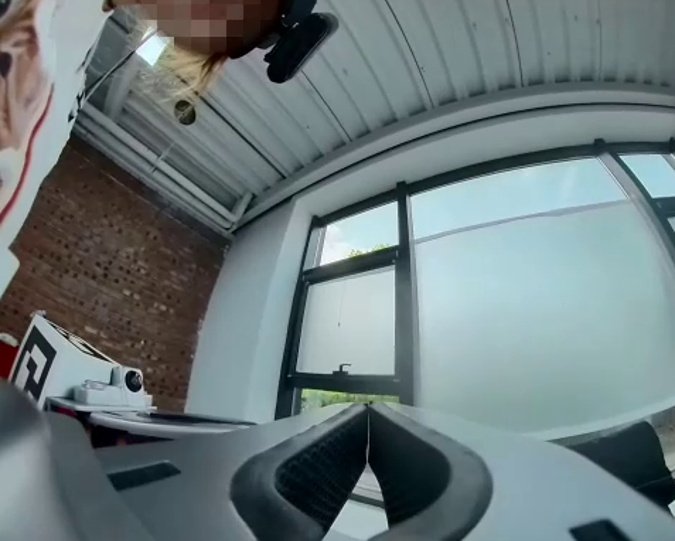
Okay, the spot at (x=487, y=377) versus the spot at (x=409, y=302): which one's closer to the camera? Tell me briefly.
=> Closer: the spot at (x=487, y=377)
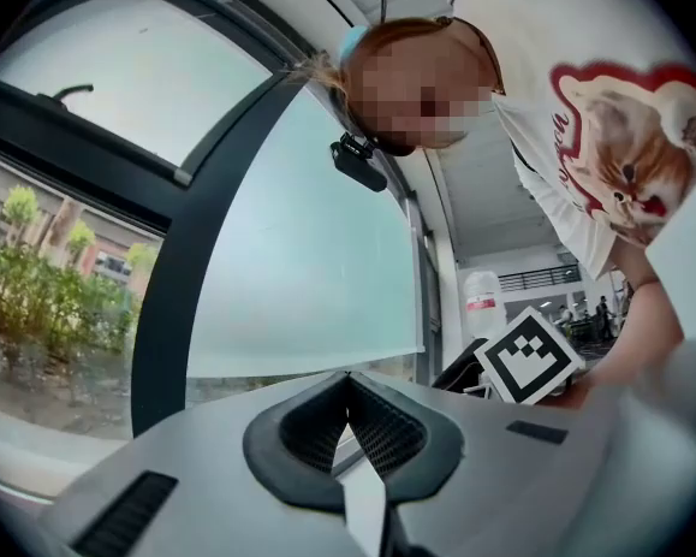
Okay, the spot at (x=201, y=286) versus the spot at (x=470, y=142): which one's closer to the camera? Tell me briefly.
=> Closer: the spot at (x=201, y=286)
